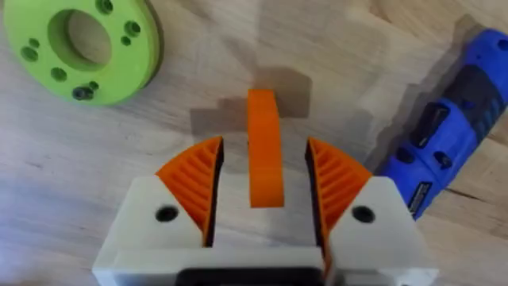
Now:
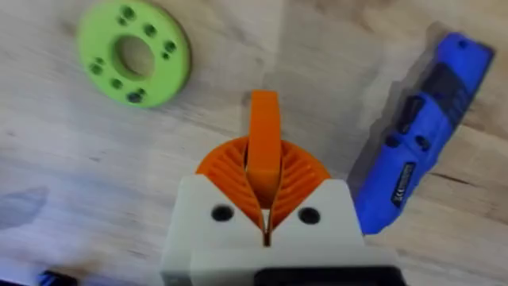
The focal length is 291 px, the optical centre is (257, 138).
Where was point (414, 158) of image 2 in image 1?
[431, 177]
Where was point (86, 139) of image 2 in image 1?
[25, 141]
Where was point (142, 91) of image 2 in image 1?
[95, 85]
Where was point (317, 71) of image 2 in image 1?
[319, 67]
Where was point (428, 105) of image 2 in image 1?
[452, 115]
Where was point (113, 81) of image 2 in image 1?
[55, 71]
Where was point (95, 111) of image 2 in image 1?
[35, 107]
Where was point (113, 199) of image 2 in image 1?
[65, 213]
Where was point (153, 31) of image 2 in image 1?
[110, 7]
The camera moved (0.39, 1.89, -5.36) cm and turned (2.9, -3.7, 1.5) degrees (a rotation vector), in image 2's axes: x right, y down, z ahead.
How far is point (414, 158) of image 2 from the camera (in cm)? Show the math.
Same point in image 1: (431, 177)
Lens distortion: small
Corrected for the turn = (431, 177) rotated by (-2.9, 3.7, -1.5) degrees = (460, 189)
Disparity in x = 460 - 414 = 46 px
Pixels from centre = 460 - 257 = 203 px
Depth = (focal length * move right - pixels from centre * move ahead) / disparity = (291 * 0.39 - 203 * (-5.36)) / 46 = (113.49 - (-1088.08)) / 46 = 1201.57 / 46 = 26.1 cm
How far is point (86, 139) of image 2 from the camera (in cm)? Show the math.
Same point in image 1: (25, 141)
Lens distortion: small
Corrected for the turn = (25, 141) rotated by (-2.9, 3.7, -1.5) degrees = (54, 161)
Disparity in x = 54 - 86 = -32 px
Pixels from centre = 54 - 257 = -203 px
Depth = (focal length * move right - pixels from centre * move ahead) / disparity = (291 * 0.39 - (-203) * (-5.36)) / (-32) = (113.49 - 1088.08) / (-32) = -974.59 / (-32) = 30.5 cm
